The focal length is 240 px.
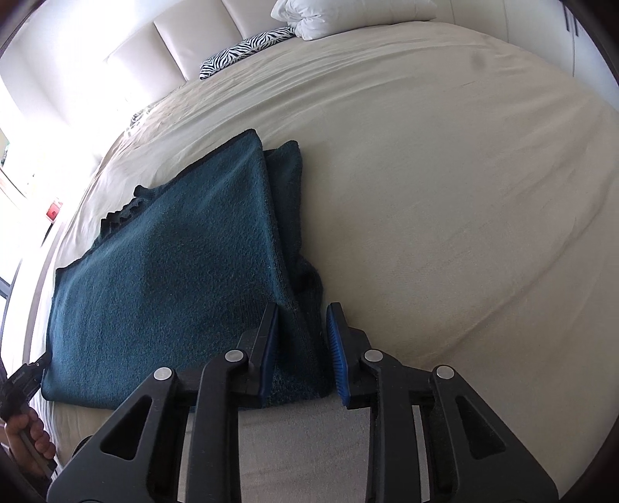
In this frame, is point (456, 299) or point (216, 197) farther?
point (216, 197)

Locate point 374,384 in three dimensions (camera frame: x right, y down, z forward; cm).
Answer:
(2.2, 4.3, 6.3)

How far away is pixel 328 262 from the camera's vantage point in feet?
0.46

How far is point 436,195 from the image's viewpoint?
0.14 metres

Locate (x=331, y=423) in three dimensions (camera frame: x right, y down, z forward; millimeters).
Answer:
(13, 84, 90)

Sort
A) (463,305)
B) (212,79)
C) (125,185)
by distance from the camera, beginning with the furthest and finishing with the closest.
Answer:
(212,79), (125,185), (463,305)

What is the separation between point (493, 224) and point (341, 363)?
12.3 cm

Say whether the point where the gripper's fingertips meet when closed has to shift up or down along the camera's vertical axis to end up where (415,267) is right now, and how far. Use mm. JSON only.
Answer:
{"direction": "up", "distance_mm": 25}

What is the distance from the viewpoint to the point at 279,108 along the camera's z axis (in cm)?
29.1

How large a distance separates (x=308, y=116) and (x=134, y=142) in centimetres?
83.0

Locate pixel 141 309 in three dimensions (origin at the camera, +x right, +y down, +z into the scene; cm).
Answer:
(-12.7, 4.9, 15.2)

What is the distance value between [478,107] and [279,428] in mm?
323

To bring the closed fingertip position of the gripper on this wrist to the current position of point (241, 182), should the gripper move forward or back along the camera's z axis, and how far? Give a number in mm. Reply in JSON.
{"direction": "forward", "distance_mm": 62}

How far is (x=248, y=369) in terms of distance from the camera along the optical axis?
0.07 m

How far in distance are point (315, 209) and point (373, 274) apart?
0.211 ft

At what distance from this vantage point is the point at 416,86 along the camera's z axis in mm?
225

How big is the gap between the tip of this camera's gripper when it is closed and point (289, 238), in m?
0.05

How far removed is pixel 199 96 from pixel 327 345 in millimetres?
913

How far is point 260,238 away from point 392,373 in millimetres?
112

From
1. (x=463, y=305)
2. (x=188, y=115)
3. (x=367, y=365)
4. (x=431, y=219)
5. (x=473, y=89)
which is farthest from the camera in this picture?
(x=188, y=115)

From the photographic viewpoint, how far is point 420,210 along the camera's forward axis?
0.14 metres

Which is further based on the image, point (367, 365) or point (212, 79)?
point (212, 79)

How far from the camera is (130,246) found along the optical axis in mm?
202

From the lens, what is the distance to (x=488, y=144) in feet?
0.46

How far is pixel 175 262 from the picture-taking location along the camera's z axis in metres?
0.17

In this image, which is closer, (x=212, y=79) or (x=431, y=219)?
(x=431, y=219)

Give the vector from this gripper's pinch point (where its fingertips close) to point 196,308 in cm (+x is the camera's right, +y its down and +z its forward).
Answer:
(-6.8, 0.3, 0.8)
